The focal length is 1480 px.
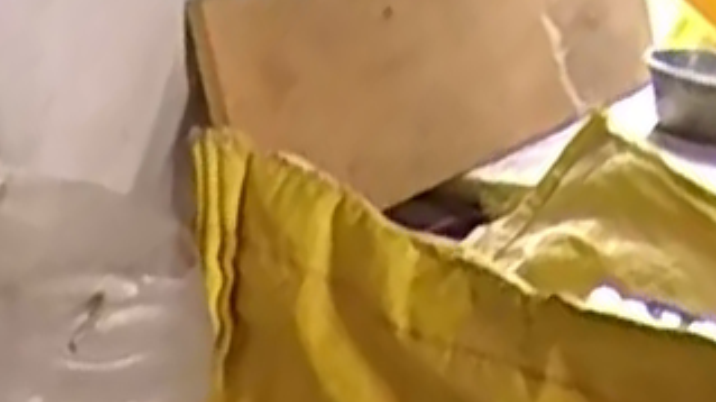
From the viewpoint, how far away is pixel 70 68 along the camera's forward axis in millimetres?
867

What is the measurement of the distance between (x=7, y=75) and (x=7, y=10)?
37mm

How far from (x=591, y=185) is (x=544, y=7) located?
221mm

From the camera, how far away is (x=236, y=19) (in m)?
0.964

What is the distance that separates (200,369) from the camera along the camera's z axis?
653 millimetres

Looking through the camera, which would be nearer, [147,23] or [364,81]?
[147,23]

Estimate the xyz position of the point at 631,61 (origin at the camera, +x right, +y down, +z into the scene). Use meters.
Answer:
(0.245, -0.124, 1.333)

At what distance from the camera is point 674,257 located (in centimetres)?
111.6

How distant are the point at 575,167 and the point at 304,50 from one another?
241 mm

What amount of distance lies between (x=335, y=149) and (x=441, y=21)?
0.169 m

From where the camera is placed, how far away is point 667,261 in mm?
1120

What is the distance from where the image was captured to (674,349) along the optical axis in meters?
0.598

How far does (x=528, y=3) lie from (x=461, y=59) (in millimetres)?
130

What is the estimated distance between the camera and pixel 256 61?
0.977 metres

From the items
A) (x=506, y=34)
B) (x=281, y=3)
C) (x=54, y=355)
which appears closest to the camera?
(x=54, y=355)

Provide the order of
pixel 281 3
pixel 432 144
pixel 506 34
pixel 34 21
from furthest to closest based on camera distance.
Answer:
pixel 506 34 > pixel 432 144 > pixel 281 3 > pixel 34 21

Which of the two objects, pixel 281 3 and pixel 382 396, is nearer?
pixel 382 396

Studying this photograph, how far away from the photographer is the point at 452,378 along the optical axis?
0.631 m

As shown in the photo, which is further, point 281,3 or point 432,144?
point 432,144

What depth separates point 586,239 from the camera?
1.090 m

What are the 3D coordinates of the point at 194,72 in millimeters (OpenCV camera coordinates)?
(-105, -82, 949)

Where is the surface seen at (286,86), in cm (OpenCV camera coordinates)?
(-4.8, -7.6, 99.3)

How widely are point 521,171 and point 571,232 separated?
0.141m
